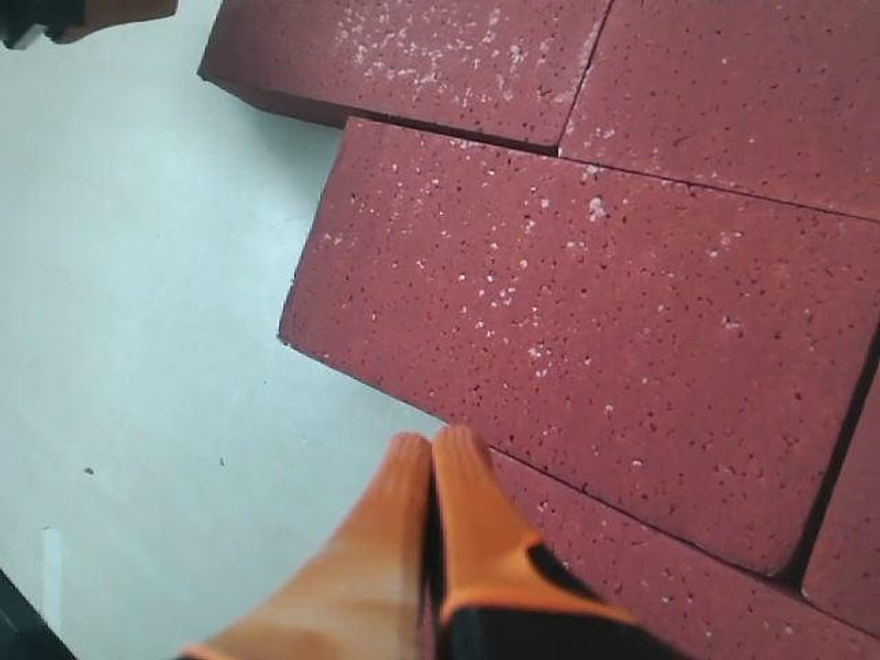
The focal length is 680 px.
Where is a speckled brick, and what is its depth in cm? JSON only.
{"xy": [652, 340], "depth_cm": 24.3}
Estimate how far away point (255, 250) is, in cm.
42.2
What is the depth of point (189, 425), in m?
0.423
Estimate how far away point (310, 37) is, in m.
0.356
